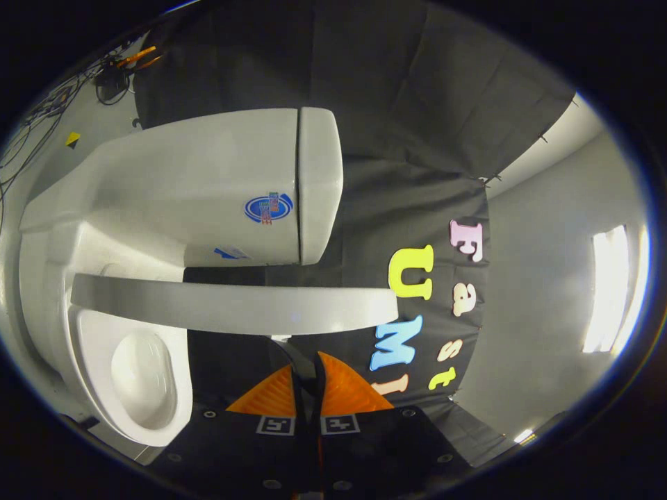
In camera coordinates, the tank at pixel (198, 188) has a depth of 15.1 centimetres.
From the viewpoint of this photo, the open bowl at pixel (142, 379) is 23.9 centimetres away.
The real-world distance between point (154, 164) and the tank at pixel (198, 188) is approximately 6.4 centimetres.
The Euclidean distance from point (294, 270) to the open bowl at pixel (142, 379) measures 78.2 centimetres.
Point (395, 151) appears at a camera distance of 102.2 centimetres.
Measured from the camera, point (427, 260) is 110.3 centimetres away.
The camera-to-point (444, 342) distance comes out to 112.1 centimetres.
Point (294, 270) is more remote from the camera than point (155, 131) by 83.1 centimetres.
